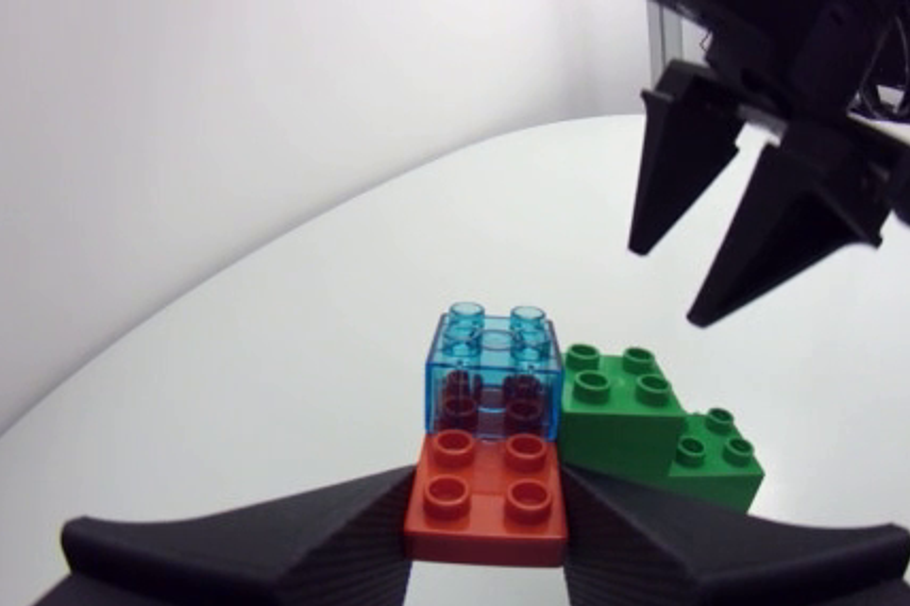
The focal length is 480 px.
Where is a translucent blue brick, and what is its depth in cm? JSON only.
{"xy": [494, 362], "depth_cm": 11.1}
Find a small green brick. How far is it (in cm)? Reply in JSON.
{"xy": [621, 426], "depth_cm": 11.1}
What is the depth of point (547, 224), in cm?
53.4
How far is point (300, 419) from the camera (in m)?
0.350
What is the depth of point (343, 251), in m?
0.561
